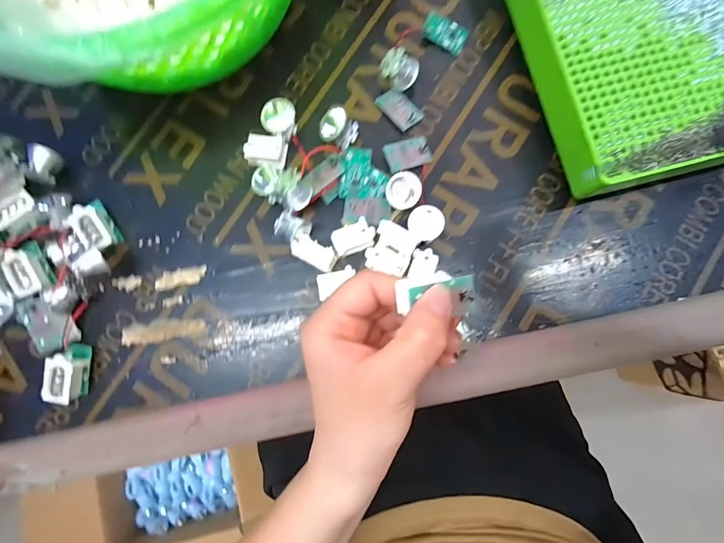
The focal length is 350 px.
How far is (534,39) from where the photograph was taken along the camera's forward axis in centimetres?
23.6

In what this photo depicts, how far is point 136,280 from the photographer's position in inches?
9.79

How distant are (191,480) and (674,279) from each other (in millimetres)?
959

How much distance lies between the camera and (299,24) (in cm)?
27.2

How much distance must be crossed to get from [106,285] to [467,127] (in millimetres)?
284

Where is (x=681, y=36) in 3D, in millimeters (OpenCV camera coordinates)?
(222, -163, 248)

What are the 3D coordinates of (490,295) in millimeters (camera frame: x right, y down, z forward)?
(88, 17, 239)

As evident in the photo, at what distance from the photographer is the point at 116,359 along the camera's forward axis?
24.0cm

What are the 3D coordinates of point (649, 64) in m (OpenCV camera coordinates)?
(0.200, -0.144, 0.247)

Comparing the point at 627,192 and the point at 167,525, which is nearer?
the point at 627,192

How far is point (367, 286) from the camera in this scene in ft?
0.580

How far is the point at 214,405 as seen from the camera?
229 mm

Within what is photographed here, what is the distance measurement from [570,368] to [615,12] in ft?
0.827

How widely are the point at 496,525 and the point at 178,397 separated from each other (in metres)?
0.252

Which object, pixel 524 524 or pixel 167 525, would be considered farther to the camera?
pixel 167 525

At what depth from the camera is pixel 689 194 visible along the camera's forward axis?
246mm

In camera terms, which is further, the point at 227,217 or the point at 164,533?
the point at 164,533

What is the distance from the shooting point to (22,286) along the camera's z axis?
0.771 feet

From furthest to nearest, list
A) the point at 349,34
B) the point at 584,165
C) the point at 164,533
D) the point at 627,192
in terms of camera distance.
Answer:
1. the point at 164,533
2. the point at 349,34
3. the point at 627,192
4. the point at 584,165

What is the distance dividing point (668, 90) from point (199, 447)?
15.49 inches

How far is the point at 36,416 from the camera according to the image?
235mm

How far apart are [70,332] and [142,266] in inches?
2.46

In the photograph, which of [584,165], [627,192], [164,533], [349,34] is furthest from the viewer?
[164,533]
